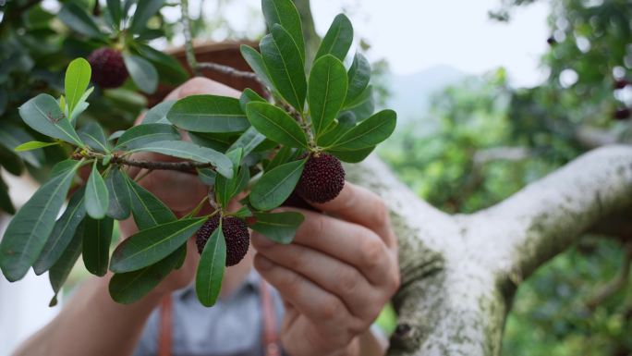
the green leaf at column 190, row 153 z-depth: 448 millimetres
